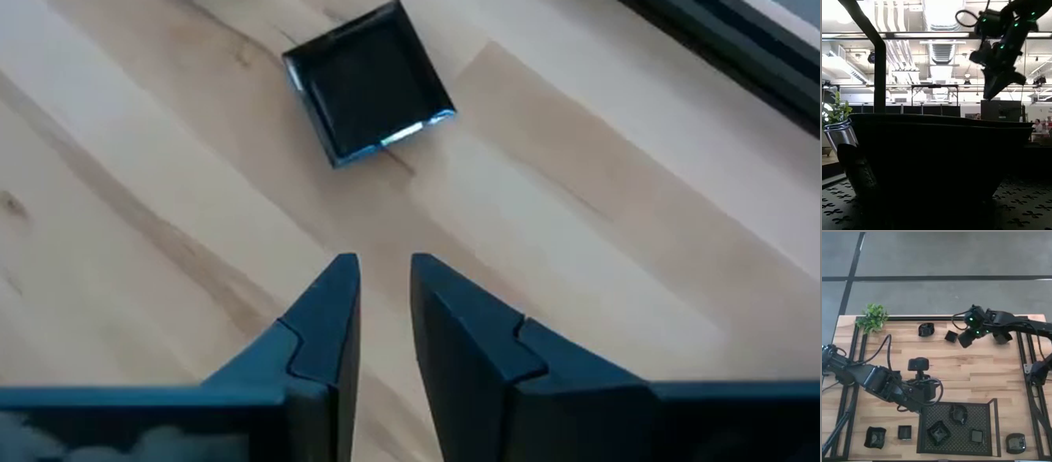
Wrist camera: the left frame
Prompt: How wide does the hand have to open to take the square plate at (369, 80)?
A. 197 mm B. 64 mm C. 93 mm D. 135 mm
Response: B.

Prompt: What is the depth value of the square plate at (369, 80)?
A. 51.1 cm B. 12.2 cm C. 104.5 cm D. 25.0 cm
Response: D.

